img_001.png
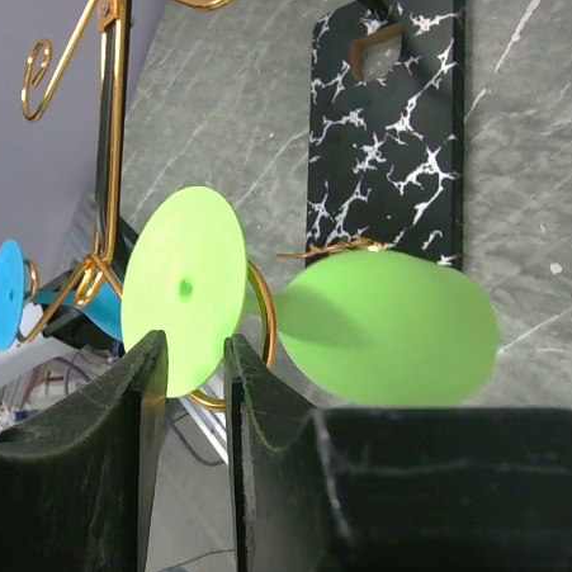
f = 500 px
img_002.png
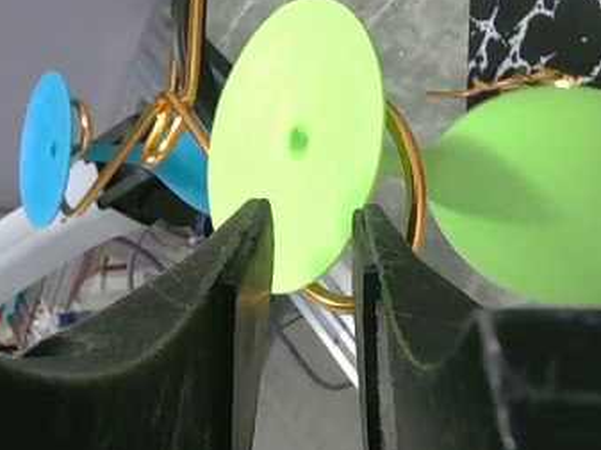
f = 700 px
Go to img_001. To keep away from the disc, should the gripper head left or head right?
Right
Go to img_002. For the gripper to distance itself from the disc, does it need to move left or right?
Right
